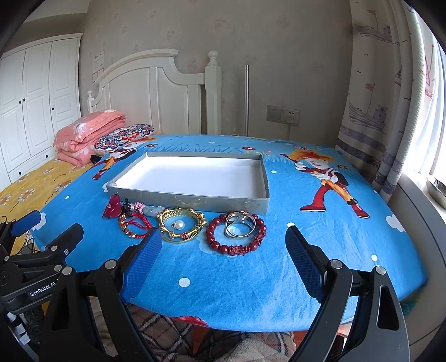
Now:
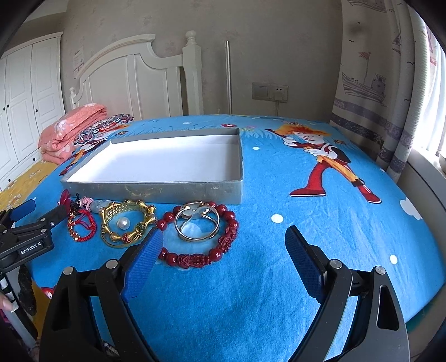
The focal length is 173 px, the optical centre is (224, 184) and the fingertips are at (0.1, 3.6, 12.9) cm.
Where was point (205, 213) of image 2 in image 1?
[243, 219]
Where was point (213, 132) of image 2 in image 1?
[240, 156]
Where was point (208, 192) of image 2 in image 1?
[243, 205]
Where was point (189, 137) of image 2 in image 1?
[219, 158]
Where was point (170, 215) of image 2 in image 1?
[218, 220]
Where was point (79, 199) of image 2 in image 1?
[129, 203]
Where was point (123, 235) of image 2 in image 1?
[183, 233]
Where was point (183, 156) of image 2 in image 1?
[215, 174]
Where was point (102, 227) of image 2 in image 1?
[161, 227]
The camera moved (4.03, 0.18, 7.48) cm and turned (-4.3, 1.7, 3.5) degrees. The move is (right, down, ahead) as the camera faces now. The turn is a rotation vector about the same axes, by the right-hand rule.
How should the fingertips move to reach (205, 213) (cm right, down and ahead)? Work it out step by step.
Same point in image 1: (243, 219)
Lens distortion: small
With the camera's turn undone = (243, 219) rotated by (4.3, -1.7, -3.5) degrees = (239, 205)
Disparity in x = 239 − 205 = 34 px
Pixels from centre = 239 − 224 = 15 px
Depth = (focal length × move right − pixels from centre × move ahead) ÷ disparity = (173 × 4.03 − 15 × 7.48) ÷ 34 = (697.19 − 112.2) ÷ 34 = 584.99 ÷ 34 = 17.2 cm
Right of the camera = (x − centre x) × depth ÷ focal length = (205 − 224) × 17.2 ÷ 173 = -1.9 cm
Down from the camera = (y − centre y) × depth ÷ focal length = (213 − 184) × 17.2 ÷ 173 = 2.9 cm
From the fingertips = (right, down, depth) − fingertips = (-1.9, 2.9, 17.2) − (0.1, 3.6, 12.9) = (-2.0, -0.7, 4.3) cm
If I closed now, would that point be between the fingertips? no
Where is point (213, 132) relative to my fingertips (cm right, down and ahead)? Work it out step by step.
Same point in image 1: (240, 156)
Lens distortion: small
With the camera's turn undone = (240, 156) rotated by (4.3, -1.7, -3.5) degrees = (233, 142)
Disparity in x = 233 − 213 = 20 px
Pixels from centre = 233 − 224 = 9 px
Depth = (focal length × move right − pixels from centre × move ahead) ÷ disparity = (173 × 4.03 − 9 × 7.48) ÷ 20 = (697.19 − 67.32) ÷ 20 = 629.87 ÷ 20 = 31.5 cm
Right of the camera ≈ -2.0 cm
Down from the camera ≈ -9.7 cm
From the fingertips = (right, down, depth) − fingertips = (-2.0, -9.7, 31.5) − (0.1, 3.6, 12.9) = (-2.1, -13.3, 18.6) cm
If I closed now, would that point be between the fingertips? no
